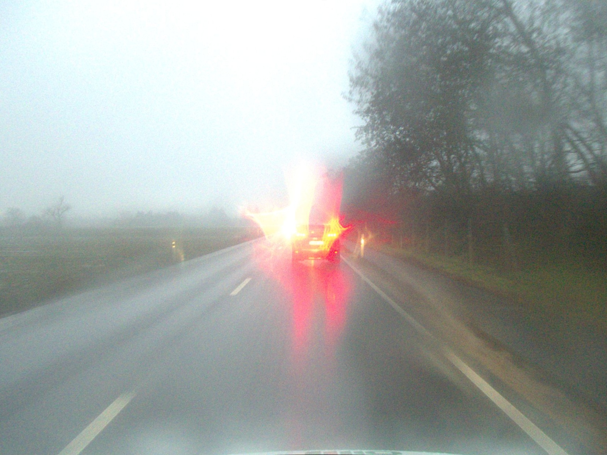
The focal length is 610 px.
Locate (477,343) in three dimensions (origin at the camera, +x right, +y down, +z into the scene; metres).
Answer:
(2.43, 1.54, 8.49)

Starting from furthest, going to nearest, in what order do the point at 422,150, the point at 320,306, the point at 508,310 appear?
the point at 422,150, the point at 320,306, the point at 508,310

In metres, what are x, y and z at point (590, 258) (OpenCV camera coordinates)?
(8.10, 0.83, 17.07)

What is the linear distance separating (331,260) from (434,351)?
13681 millimetres

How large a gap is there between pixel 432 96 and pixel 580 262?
806 cm

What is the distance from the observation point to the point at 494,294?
51.7ft

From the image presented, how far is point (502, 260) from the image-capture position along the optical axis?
23358 mm

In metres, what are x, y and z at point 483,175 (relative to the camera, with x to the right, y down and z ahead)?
(8.78, -2.42, 29.50)

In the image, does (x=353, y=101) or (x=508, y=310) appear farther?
(x=353, y=101)

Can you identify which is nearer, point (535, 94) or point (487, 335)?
point (487, 335)

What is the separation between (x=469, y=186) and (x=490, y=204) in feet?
25.1

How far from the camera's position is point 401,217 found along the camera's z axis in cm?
4745

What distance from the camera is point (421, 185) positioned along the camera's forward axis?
128 feet

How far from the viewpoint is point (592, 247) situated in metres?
17.9

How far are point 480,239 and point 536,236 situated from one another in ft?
23.1

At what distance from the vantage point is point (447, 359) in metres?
7.04

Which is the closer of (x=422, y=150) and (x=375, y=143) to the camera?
(x=422, y=150)

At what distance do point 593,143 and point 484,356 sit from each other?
1265cm

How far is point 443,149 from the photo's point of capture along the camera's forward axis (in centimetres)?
3363

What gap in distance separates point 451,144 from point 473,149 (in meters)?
6.64

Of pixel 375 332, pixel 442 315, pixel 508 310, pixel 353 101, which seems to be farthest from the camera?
pixel 353 101

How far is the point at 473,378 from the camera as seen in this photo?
251 inches

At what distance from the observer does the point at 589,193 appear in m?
17.3
